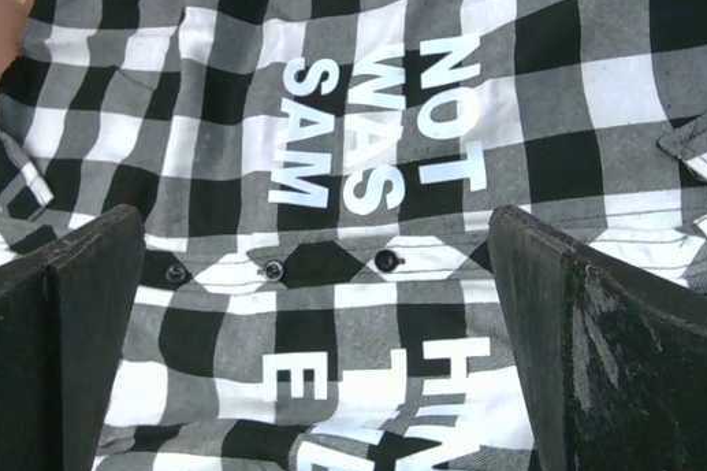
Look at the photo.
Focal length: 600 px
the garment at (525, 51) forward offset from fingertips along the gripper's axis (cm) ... 16.7
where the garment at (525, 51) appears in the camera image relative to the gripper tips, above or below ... above
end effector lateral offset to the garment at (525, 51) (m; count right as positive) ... +0.113
